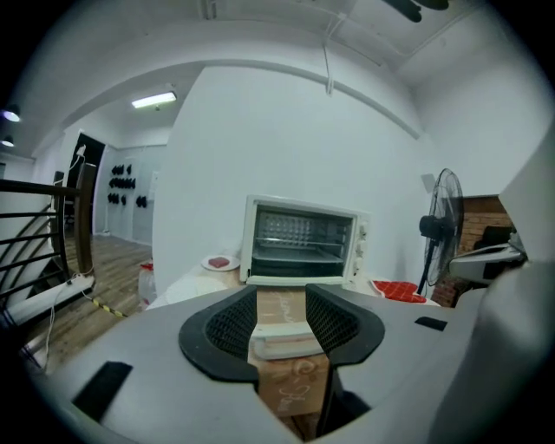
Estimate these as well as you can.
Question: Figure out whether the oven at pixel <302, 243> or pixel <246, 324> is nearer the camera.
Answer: Pixel <246, 324>

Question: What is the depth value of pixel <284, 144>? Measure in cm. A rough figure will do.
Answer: 71 cm

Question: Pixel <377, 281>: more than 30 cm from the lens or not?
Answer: Yes

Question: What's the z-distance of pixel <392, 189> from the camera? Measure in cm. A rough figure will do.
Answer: 86 cm

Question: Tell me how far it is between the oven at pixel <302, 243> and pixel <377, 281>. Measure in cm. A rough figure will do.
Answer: 37 cm

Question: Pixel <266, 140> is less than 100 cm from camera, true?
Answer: Yes

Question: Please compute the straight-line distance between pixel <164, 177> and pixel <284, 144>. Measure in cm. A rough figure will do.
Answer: 74 cm

